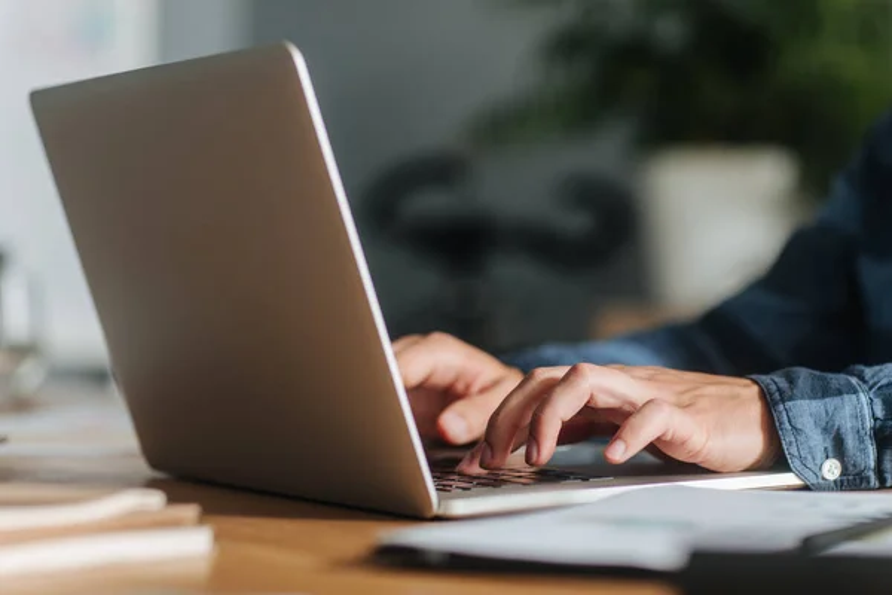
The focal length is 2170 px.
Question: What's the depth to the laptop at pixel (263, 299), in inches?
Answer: About 41.4 in

